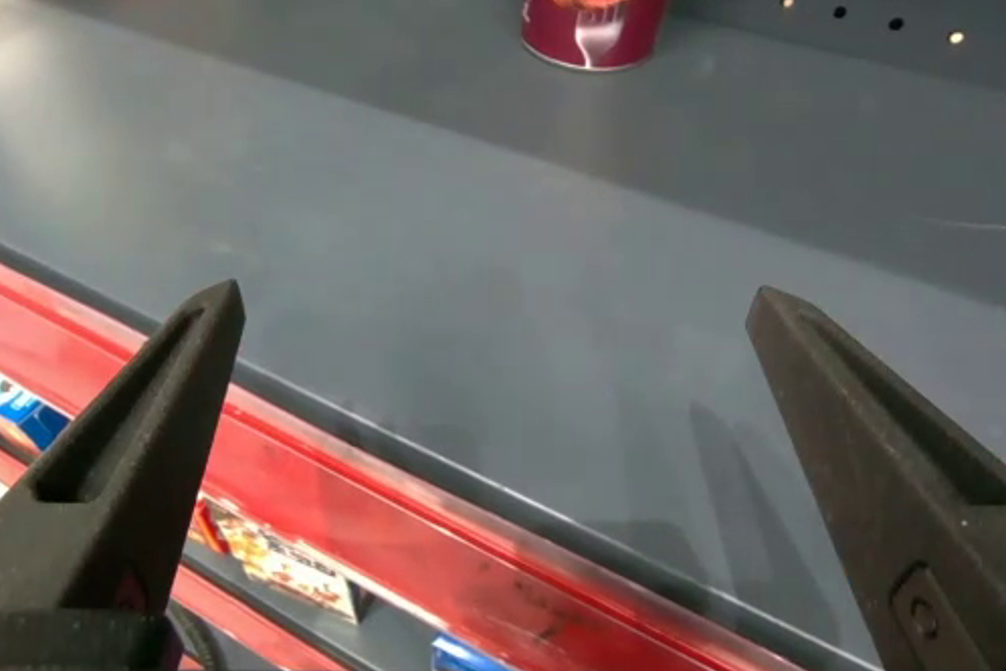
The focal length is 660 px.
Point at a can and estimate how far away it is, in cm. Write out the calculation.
Location: (592, 1)
Endpoints: (522, 16), (663, 16)
Size in pixels = 663 - 522 = 141 px
Actual size: about 6.4 cm
Distance = focal length * actual size / size in pixels = 660 * 6.4 / 141 = 30.0 cm
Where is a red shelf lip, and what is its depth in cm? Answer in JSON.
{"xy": [508, 591], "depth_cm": 16.5}
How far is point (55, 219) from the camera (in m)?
0.240
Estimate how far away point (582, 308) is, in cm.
21.3
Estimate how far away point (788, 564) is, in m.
0.162
